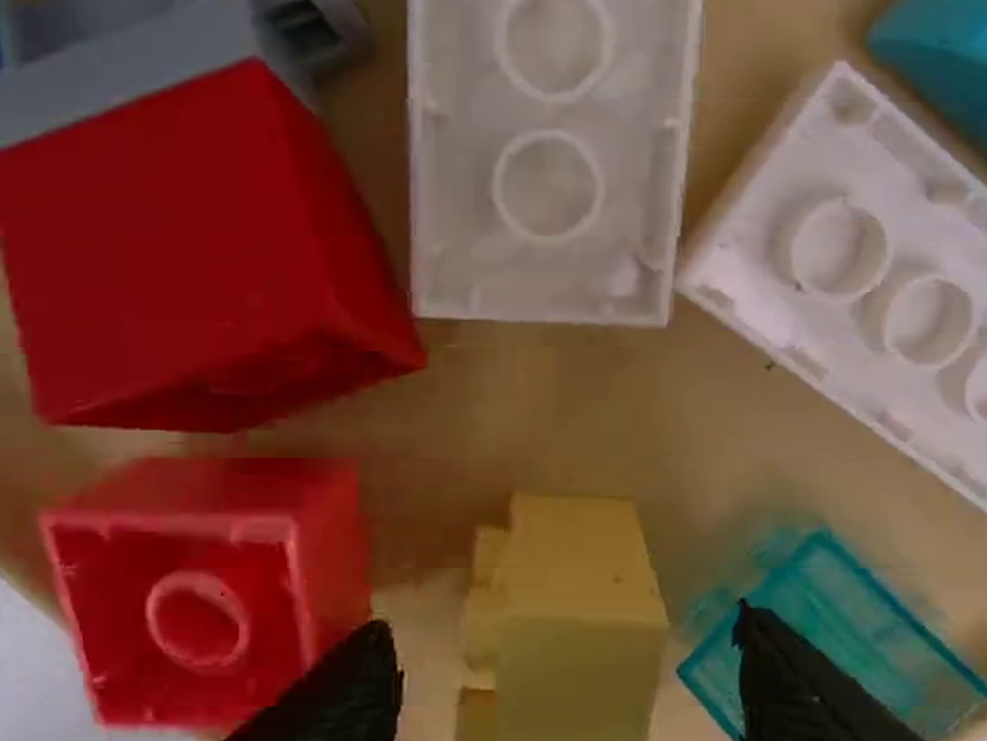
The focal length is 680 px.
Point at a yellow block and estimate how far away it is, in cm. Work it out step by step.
Location: (573, 679)
Endpoints: (464, 652), (664, 665)
Apparent size = √((664 − 464)² + (665 − 652)²) = 200 px
Real size ≈ 2.3 cm
Depth = focal length × real size / apparent size = 680 × 2.3 / 200 = 7.8 cm
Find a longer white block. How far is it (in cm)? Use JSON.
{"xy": [949, 316], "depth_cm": 8.6}
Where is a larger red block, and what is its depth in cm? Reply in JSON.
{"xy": [182, 249], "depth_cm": 6.6}
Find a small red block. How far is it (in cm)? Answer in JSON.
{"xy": [207, 584], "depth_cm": 7.9}
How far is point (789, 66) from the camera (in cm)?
8.8
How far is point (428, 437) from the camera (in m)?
0.101
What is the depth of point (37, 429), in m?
0.097
